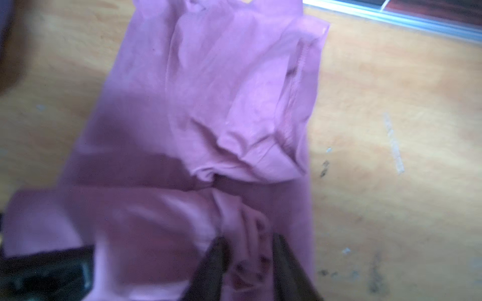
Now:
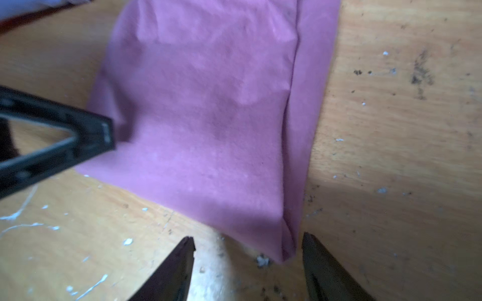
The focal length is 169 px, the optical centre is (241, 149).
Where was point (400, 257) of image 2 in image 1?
out of view
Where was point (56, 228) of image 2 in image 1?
out of view
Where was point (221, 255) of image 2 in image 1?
out of view
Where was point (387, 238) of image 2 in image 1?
out of view
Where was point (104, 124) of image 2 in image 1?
moved
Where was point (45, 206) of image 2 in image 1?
out of view
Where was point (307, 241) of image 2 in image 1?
on the gripper
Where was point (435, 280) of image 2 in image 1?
out of view
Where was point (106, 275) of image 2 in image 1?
out of view
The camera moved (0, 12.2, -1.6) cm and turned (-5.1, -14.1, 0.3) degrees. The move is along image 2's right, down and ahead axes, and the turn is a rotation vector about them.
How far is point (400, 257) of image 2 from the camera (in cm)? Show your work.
Match in image 1: out of view, so can't triangulate
Depth ≈ 9.1 cm
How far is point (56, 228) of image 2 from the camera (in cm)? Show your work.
Match in image 1: out of view, so can't triangulate
Depth ≈ 14.5 cm
